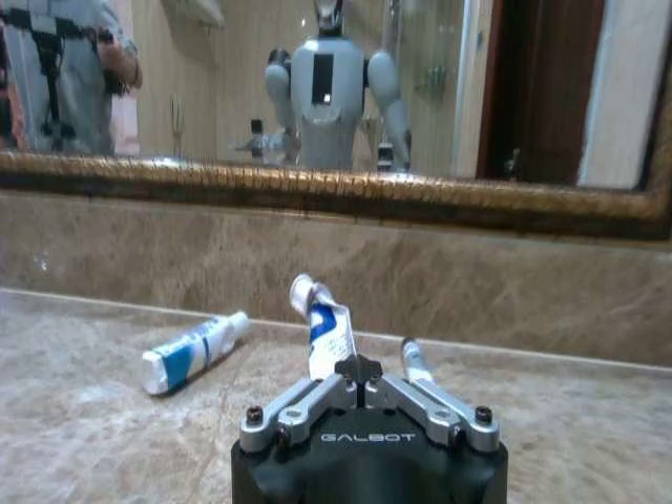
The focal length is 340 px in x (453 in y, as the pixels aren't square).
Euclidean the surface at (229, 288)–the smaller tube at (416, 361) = 29.0 centimeters
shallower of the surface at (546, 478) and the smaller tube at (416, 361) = The surface at (546, 478)
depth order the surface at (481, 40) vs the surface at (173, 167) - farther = The surface at (481, 40)
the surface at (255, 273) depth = 51.7 centimeters
